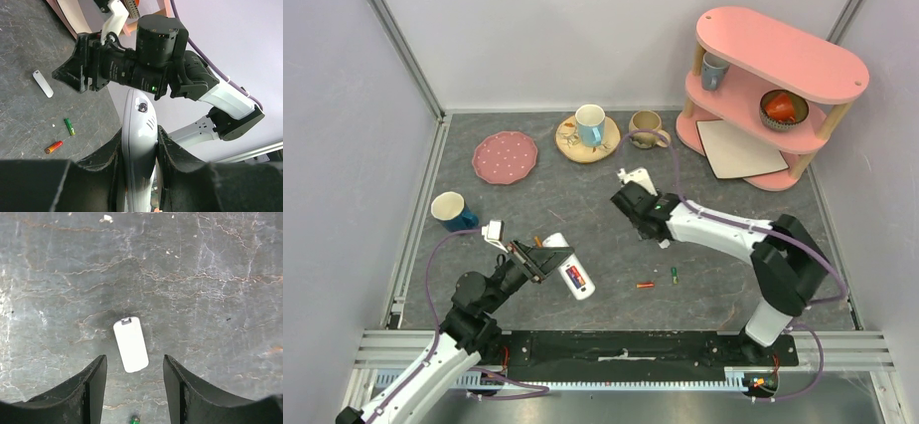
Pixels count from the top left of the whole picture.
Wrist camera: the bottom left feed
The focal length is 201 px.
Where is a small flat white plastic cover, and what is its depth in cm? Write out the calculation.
Pixel: (131, 344)
Endpoints: (124, 318), (138, 370)
Size in the image = √((138 − 124)² + (370 − 318)²) = 54 px
True size ≈ 5.9 cm
Depth = focal length × true size ÷ size in the image = 201 × 5.9 ÷ 54 = 22.0 cm
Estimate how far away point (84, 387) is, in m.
0.09
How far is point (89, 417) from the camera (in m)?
0.09
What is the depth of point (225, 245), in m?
0.21
